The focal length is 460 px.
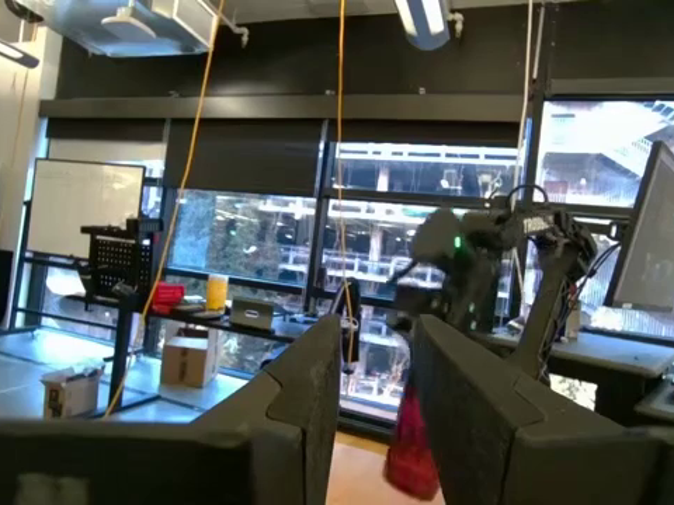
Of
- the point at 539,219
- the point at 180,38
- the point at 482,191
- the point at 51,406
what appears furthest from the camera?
the point at 180,38

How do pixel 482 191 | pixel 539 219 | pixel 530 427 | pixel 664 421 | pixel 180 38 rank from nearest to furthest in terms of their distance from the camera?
1. pixel 530 427
2. pixel 539 219
3. pixel 664 421
4. pixel 482 191
5. pixel 180 38

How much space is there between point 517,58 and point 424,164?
86.2 centimetres

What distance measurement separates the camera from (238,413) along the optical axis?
60 millimetres

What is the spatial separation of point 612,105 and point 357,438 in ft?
9.192

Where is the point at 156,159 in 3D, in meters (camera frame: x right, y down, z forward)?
(-1.473, -0.761, 3.693)

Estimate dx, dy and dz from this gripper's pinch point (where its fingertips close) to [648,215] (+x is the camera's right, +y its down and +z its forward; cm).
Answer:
(68.2, -10.3, 89.7)

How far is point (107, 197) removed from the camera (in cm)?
338.5

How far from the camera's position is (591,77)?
2704mm

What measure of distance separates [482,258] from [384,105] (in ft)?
9.012

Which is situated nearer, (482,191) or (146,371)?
(482,191)

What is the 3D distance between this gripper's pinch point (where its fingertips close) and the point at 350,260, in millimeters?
3132

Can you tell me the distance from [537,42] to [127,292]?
9.163ft

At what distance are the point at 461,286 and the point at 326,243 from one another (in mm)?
2766

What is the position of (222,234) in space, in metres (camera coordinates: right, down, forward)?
(-0.897, -0.137, 3.554)

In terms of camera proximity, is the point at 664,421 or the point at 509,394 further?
the point at 664,421

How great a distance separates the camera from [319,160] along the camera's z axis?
3.298 m

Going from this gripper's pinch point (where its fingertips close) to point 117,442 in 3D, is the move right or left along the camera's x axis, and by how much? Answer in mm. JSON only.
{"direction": "left", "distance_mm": 26}

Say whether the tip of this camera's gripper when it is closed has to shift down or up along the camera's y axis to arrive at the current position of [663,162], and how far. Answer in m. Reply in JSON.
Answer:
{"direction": "up", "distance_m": 0.219}

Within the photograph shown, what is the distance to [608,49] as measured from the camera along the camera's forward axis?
268.6cm

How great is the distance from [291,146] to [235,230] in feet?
2.550

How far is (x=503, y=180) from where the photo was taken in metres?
2.919

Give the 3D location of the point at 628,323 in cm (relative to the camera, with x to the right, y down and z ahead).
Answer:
(171.7, 41.8, 266.4)

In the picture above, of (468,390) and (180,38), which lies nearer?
(468,390)

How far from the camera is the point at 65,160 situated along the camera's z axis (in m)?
3.513

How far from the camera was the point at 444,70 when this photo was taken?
118.35 inches

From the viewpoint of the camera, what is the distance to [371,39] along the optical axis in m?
3.182
